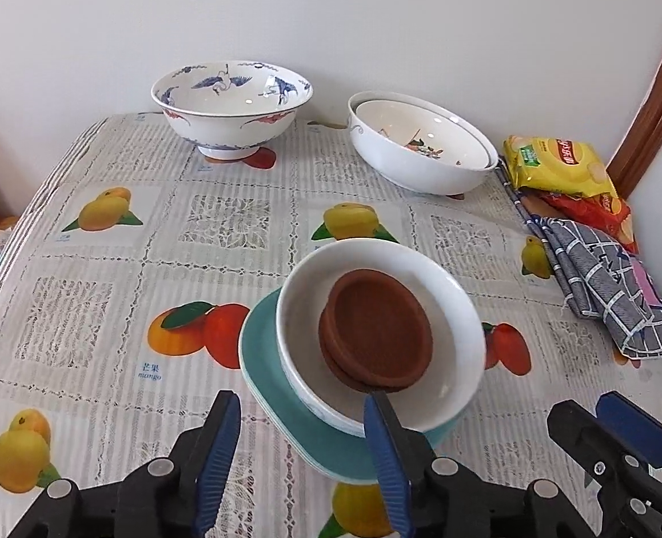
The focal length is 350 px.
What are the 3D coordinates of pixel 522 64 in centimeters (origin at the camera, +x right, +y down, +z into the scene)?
(31.3, -33.9, 43.6)

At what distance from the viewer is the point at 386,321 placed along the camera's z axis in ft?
0.670

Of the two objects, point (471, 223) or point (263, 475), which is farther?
point (471, 223)

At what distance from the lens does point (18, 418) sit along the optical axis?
0.156 metres

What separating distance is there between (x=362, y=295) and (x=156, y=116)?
42.0 cm

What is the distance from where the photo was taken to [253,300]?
266 mm

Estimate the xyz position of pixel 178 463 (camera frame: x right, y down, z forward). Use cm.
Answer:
(-3.7, 4.7, 7.0)

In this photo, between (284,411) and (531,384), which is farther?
(531,384)

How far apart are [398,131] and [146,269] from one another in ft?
1.239

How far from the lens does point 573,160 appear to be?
0.428 m

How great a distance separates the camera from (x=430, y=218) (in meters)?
0.366

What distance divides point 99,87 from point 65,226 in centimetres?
27.4

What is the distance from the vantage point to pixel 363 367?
17.6 cm

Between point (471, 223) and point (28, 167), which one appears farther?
point (28, 167)

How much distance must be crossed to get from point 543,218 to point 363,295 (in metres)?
0.343

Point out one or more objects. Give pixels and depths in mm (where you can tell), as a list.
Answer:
- fruit-print tablecloth [108, 314]: 228 mm
- checked cloth [611, 286]
- white dish [451, 314]: 212 mm
- blue-crane bowl [232, 108]

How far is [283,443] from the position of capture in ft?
0.660

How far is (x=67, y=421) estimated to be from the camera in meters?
0.169
